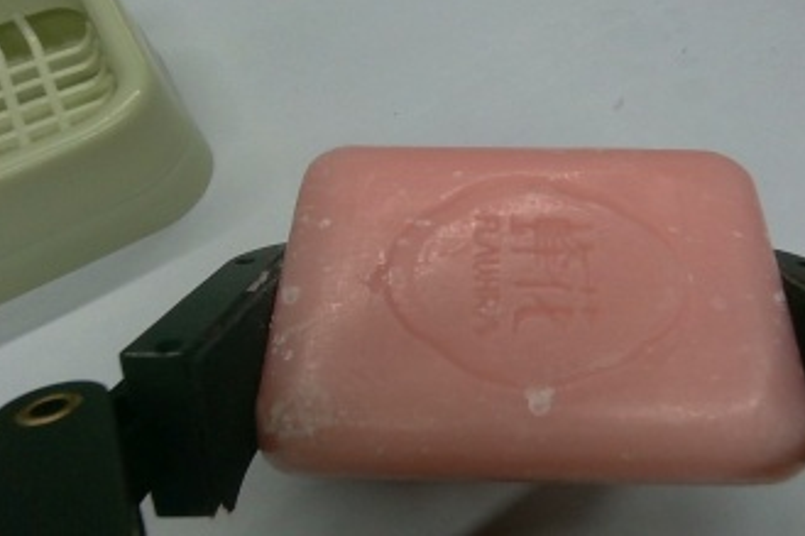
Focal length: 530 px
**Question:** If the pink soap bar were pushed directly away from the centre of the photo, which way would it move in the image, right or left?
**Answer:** right

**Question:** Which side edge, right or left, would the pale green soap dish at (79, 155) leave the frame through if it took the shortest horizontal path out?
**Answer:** left

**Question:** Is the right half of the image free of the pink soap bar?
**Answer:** no

